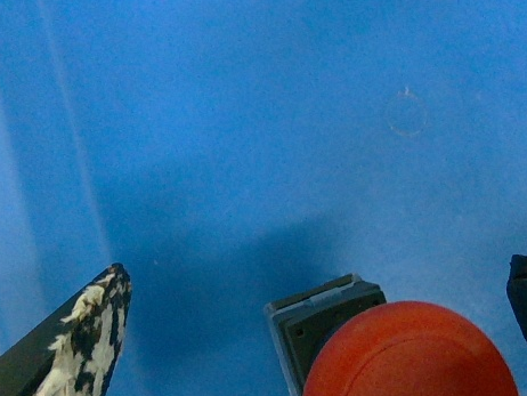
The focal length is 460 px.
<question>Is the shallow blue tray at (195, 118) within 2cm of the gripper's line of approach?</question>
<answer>No.</answer>
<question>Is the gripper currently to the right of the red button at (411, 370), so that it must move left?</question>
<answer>No.</answer>
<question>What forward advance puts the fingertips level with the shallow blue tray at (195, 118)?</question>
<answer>About 6.6cm along the axis.</answer>
